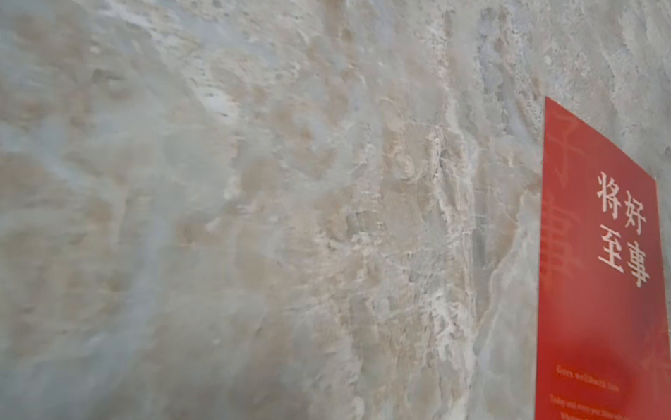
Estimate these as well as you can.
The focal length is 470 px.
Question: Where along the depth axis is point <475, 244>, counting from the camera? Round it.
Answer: Approximately 0.16 m.

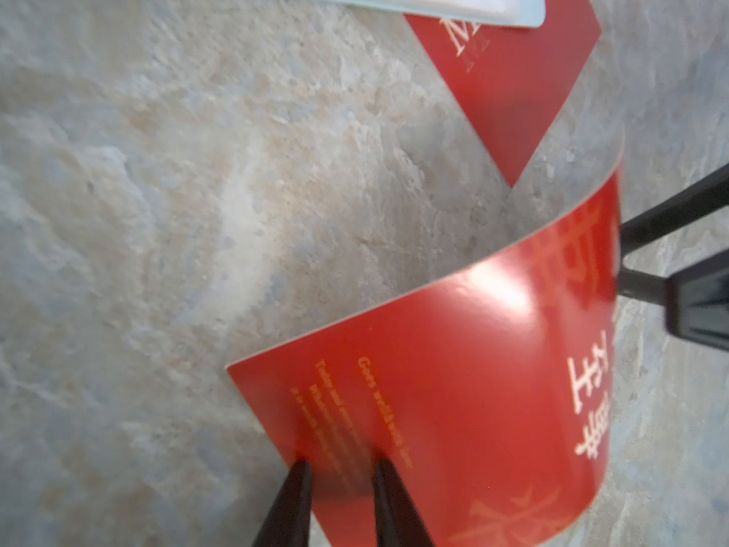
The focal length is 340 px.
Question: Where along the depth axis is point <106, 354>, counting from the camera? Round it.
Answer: Approximately 0.07 m.

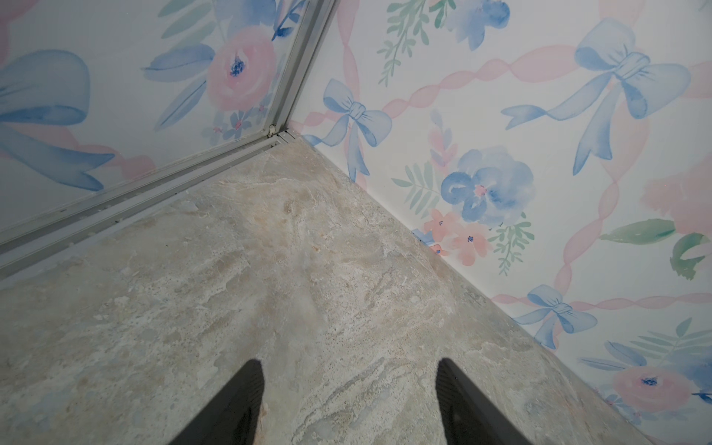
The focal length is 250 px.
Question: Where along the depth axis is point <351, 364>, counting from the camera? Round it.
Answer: Approximately 0.27 m.

